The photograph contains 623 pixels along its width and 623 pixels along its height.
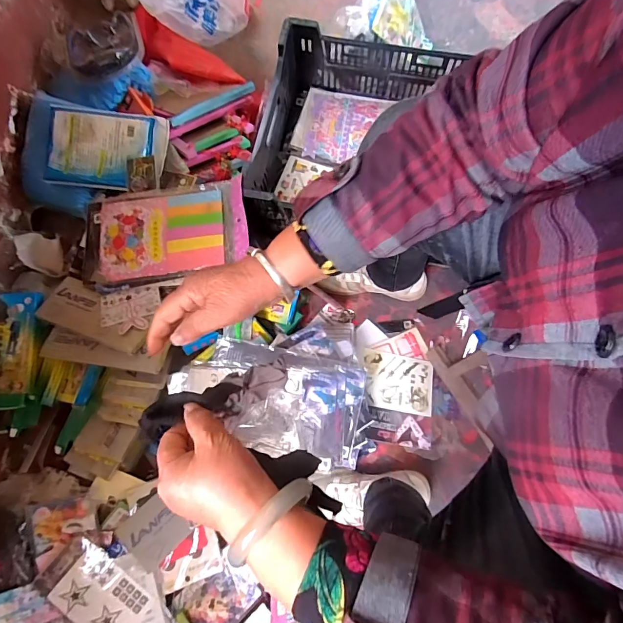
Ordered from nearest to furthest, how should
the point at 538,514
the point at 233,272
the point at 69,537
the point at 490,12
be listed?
the point at 538,514, the point at 233,272, the point at 69,537, the point at 490,12

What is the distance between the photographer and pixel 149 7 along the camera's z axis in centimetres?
85.4

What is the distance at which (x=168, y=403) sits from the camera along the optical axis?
1.103 ft

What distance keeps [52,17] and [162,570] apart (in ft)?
4.03

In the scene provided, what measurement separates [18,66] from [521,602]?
3.845ft

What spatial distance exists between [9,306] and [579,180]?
859mm

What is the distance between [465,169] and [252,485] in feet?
0.93

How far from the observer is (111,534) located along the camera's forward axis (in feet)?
2.16

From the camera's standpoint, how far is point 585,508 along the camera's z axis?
8.91 inches

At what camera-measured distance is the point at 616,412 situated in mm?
200

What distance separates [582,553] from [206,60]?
42.98 inches

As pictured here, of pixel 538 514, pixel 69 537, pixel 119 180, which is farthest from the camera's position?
pixel 119 180

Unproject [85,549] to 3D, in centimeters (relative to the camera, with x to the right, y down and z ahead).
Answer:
(-37.1, 39.0, 64.3)

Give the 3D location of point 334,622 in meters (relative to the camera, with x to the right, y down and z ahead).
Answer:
(0.014, 0.188, 0.237)

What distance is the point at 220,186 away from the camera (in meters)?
0.70

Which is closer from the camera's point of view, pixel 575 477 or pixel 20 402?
pixel 575 477

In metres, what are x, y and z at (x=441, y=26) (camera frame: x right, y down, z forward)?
(0.328, -0.719, 0.965)

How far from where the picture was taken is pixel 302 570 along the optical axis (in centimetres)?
24.9

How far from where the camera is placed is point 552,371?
247mm

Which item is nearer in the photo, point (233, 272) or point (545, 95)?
point (545, 95)

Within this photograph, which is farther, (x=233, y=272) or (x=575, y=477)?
(x=233, y=272)

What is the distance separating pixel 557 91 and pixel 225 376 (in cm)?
61.3

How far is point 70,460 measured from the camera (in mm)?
665
